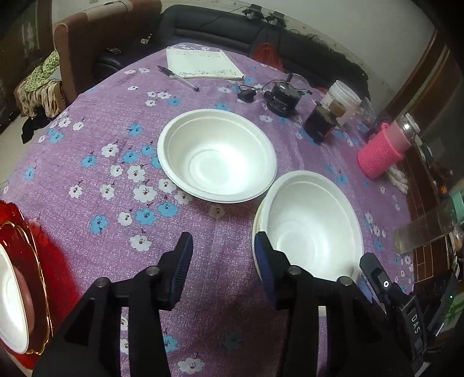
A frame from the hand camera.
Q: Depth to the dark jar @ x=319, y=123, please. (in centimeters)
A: Approximately 29 cm.
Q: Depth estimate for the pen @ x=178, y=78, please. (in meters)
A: Approximately 0.31 m.
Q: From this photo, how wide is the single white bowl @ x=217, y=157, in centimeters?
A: Approximately 13 cm.
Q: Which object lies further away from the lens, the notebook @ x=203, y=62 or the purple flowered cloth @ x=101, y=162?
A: The notebook.
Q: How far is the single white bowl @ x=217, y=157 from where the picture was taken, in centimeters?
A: Approximately 23 cm.
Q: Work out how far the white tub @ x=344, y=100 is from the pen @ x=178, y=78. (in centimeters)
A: Approximately 36 cm.
